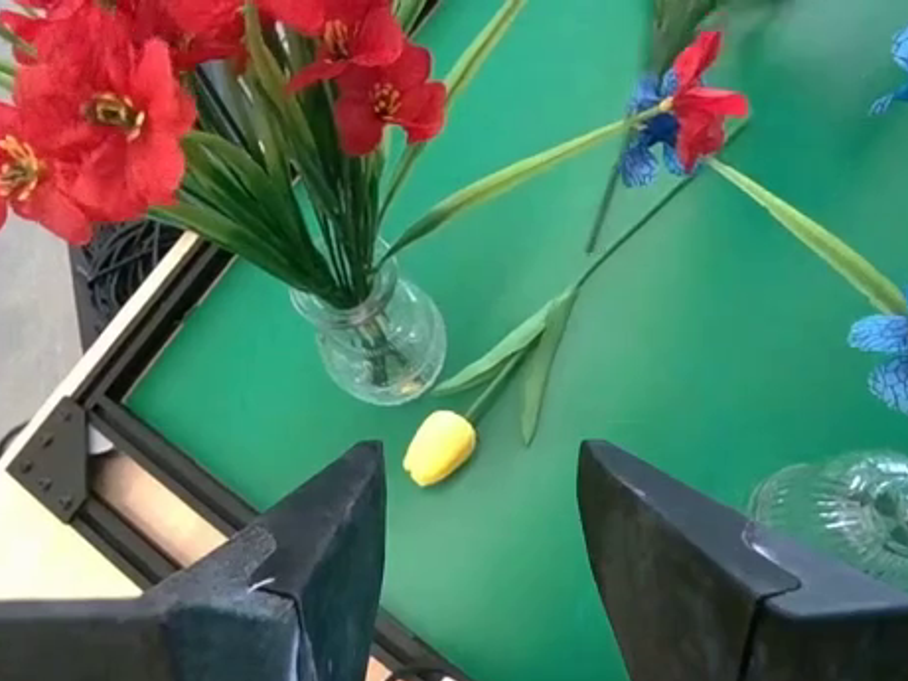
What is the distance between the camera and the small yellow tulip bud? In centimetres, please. I'd estimate 36.1 cm.
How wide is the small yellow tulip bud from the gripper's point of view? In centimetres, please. 4.7 cm, roughly.
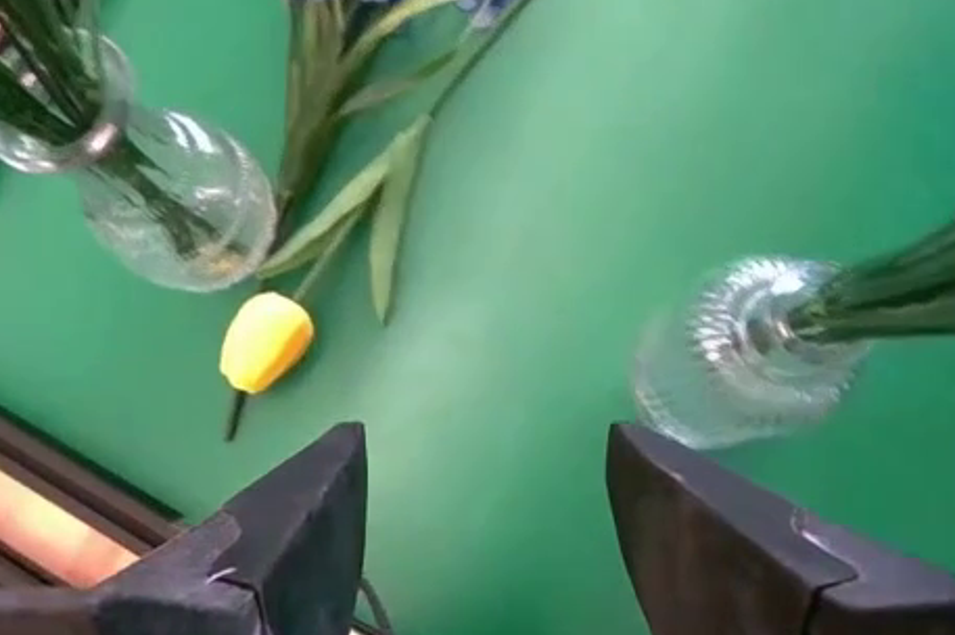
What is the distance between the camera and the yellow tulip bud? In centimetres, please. I'd estimate 29.8 cm.
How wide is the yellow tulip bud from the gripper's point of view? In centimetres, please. 4.4 cm, roughly.
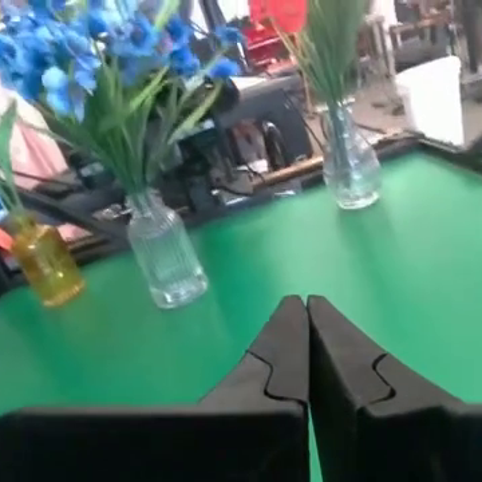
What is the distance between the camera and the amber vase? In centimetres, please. I'd estimate 57.5 cm.
